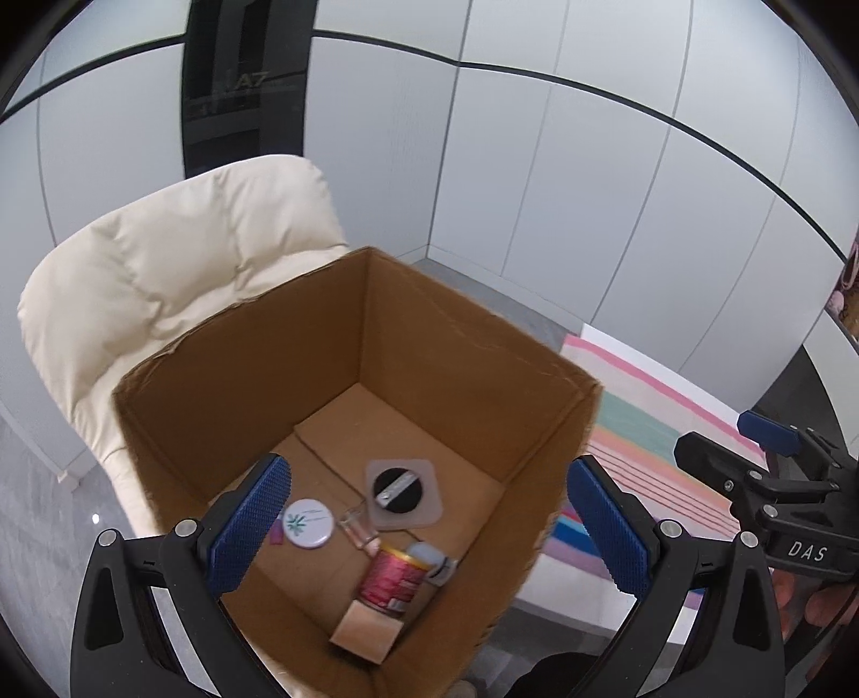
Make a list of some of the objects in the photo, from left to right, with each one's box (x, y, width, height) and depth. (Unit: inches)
- cardboard box: [114, 249, 486, 449]; 17.3 in
- small beige box: [330, 600, 73, 64]; 8.6 in
- red cylindrical can: [358, 543, 74, 74]; 9.9 in
- black round object: [373, 468, 50, 46]; 12.6 in
- striped tablecloth: [543, 328, 223, 251]; 18.9 in

